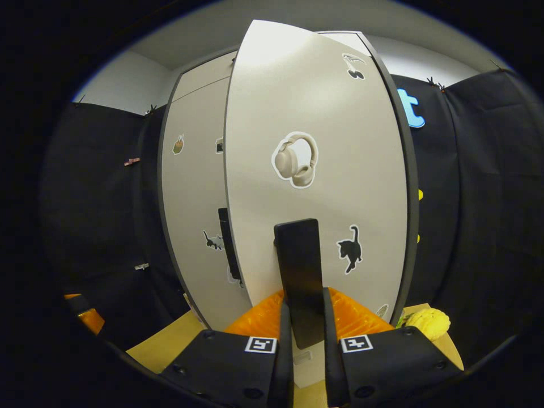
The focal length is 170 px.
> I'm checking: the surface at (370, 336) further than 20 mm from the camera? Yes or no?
yes
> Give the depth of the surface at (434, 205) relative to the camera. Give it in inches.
roughly 17.3 in
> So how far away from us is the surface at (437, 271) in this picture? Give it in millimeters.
roughly 415 mm
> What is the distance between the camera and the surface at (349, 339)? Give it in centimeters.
roughly 5.1 cm
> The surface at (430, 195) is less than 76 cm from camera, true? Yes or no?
yes
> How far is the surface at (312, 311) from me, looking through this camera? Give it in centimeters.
roughly 9.8 cm
